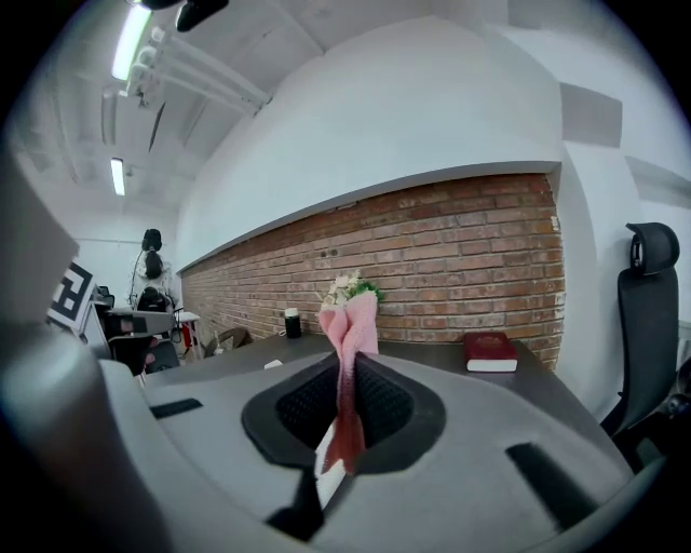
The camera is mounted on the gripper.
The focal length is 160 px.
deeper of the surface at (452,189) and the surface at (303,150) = the surface at (303,150)
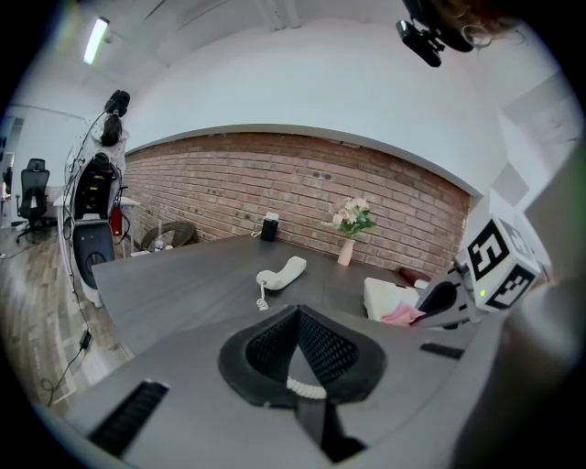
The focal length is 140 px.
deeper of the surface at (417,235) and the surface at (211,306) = the surface at (417,235)
